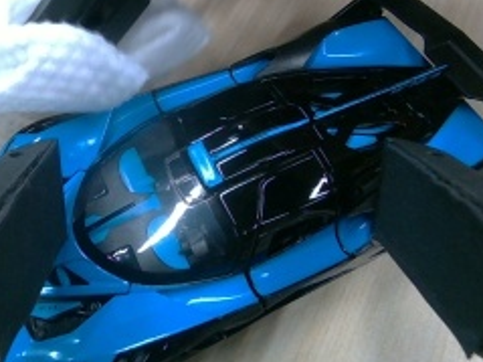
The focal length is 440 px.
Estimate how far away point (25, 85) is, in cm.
10.3
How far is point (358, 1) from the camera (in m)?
0.13
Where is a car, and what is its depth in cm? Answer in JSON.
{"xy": [221, 174], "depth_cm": 9.9}
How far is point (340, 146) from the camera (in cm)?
10.5
